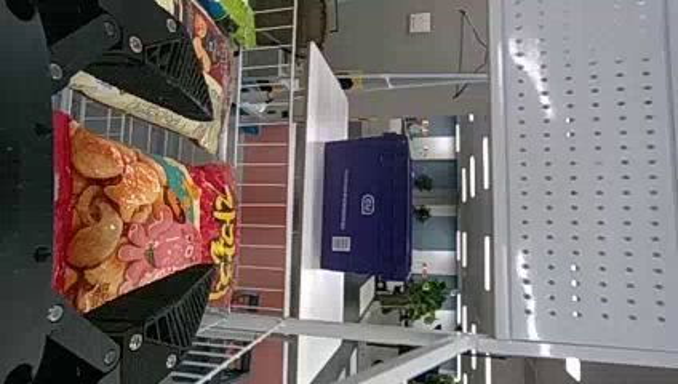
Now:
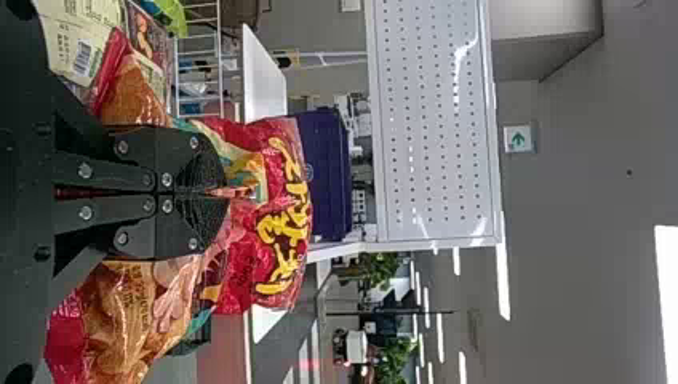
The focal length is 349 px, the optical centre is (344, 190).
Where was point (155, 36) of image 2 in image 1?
[217, 44]
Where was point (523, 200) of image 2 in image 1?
hidden
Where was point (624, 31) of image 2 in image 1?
out of view
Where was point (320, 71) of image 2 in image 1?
[384, 94]
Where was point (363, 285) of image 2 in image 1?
[406, 314]
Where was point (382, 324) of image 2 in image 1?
hidden
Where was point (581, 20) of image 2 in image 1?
out of view
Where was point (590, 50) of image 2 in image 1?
out of view
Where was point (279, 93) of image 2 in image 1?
[341, 116]
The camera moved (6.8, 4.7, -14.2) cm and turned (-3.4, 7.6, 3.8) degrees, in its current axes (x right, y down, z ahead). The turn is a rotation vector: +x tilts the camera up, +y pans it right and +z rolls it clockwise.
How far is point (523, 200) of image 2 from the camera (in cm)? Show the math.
Same point in image 1: hidden, so can't triangulate
Depth ≈ 310.5 cm
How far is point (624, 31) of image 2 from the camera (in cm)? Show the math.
Same point in image 1: out of view, so can't triangulate
Depth ≈ 193.0 cm
